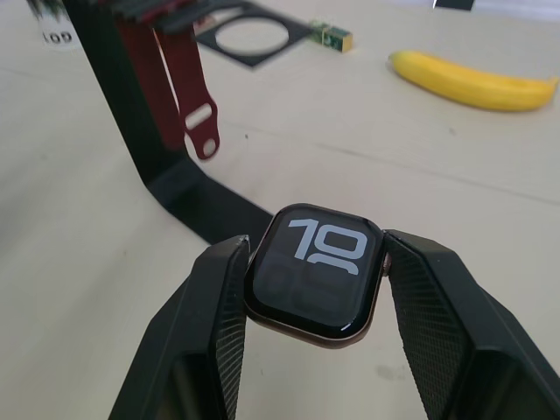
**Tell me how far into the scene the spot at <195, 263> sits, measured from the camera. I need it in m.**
approx. 0.077 m

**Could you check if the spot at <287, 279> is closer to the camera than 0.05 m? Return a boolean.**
false

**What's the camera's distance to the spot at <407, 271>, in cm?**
approx. 8.4 cm

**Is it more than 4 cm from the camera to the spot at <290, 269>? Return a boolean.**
true

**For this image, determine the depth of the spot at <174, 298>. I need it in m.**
approx. 0.068 m

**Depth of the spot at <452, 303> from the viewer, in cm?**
approx. 6.2 cm

